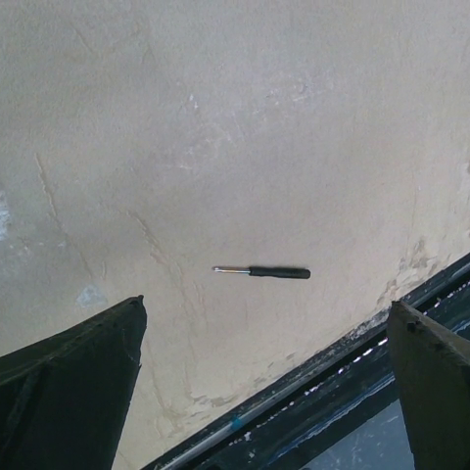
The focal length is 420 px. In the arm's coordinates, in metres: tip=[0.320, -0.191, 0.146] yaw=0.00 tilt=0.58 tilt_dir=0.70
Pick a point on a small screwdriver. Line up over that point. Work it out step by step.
Small screwdriver: at (287, 273)
Where the gripper would land: (175, 184)
Error right in the picture ≈ 0.078 m
Error up in the picture ≈ -0.086 m
Picture right, in the arm's axes = (cos(yaw), sin(yaw)) = (cos(0.00), sin(0.00)) = (1.000, 0.000)
Picture up, in the arm's axes = (-sin(yaw), cos(yaw)) = (0.000, 1.000)
Move = error right · picture right + error up · picture up = 0.078 · (1.000, 0.000) + (-0.086) · (0.000, 1.000) = (0.078, -0.086) m
Goal = tip + move = (0.320, -0.191) + (0.078, -0.086) = (0.398, -0.277) m
Length of the move = √(0.078² + (-0.086)²) = 0.116 m
Already lined up (within 0.02 m)? 0.116 ≥ 0.02, so no
